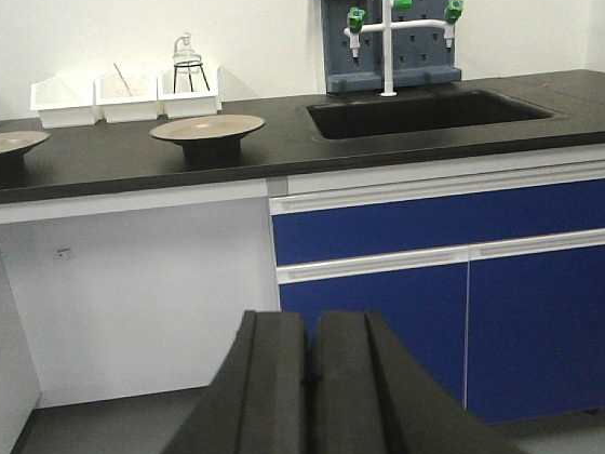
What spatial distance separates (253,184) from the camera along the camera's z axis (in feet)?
3.201

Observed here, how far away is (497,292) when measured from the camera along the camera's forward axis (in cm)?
111.2

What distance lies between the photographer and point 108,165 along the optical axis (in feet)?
3.338

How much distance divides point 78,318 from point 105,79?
25.09 inches

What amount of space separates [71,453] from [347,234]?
0.945m

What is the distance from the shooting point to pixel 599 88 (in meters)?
1.385

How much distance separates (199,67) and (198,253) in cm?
50.6

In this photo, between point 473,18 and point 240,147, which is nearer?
point 240,147

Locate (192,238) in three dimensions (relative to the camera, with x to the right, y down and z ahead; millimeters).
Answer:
(-283, 30, 1394)

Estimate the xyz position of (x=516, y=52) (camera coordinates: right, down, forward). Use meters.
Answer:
(0.673, -0.549, 1.670)

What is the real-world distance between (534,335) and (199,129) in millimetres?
833

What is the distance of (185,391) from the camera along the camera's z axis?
1.574 meters

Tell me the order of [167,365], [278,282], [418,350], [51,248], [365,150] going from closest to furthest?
[365,150]
[278,282]
[418,350]
[51,248]
[167,365]

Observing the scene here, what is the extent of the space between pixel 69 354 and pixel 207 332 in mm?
370

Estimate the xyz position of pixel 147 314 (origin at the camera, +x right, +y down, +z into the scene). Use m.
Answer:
(-0.414, 0.233, 1.457)

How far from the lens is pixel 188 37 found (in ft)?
4.735

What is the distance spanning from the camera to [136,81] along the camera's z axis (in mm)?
1562

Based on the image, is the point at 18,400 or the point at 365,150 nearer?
the point at 365,150

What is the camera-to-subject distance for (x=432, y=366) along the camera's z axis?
1.164 m

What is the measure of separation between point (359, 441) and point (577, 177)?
3.605 ft

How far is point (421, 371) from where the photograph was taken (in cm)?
9.4

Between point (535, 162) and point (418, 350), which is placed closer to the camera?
point (535, 162)

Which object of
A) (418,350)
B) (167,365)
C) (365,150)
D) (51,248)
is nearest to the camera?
(365,150)
